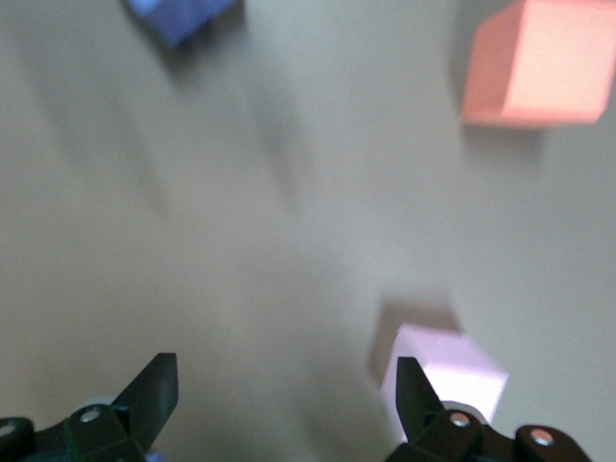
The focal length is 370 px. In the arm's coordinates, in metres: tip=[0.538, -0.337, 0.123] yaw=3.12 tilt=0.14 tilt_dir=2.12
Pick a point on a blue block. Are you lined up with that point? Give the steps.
Blue block: at (174, 19)
Spot straight below the gripper: (284, 282)
Gap right in the picture ≈ -0.059 m
Gap up in the picture ≈ 0.176 m
Picture right, in the arm's axes = (cos(yaw), sin(yaw)) = (cos(3.12), sin(3.12)) = (-1.000, 0.022)
Picture up, in the arm's axes = (-sin(yaw), cos(yaw)) = (-0.022, -1.000)
Move = gap right · picture right + gap up · picture up = -0.059 · (-1.000, 0.022) + 0.176 · (-0.022, -1.000) = (0.055, -0.177) m
New position = tip + move = (0.538, -0.337) + (0.055, -0.177) = (0.593, -0.514) m
Distance to move = √(0.055² + (-0.177)²) = 0.185 m
Lined up (within 0.02 m)? 0.185 ≥ 0.02, so no
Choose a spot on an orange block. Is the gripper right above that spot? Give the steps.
Orange block: at (542, 64)
Spot straight below the gripper: (284, 282)
Gap right in the picture ≈ 0.151 m
Gap up in the picture ≈ 0.143 m
Picture right, in the arm's axes = (cos(yaw), sin(yaw)) = (cos(3.12), sin(3.12)) = (-1.000, 0.022)
Picture up, in the arm's axes = (-sin(yaw), cos(yaw)) = (-0.022, -1.000)
Move = gap right · picture right + gap up · picture up = 0.151 · (-1.000, 0.022) + 0.143 · (-0.022, -1.000) = (-0.154, -0.140) m
New position = tip + move = (0.538, -0.337) + (-0.154, -0.140) = (0.384, -0.477) m
Distance to move = √((-0.154)² + (-0.140)²) = 0.208 m
Lined up (within 0.02 m)? 0.208 ≥ 0.02, so no
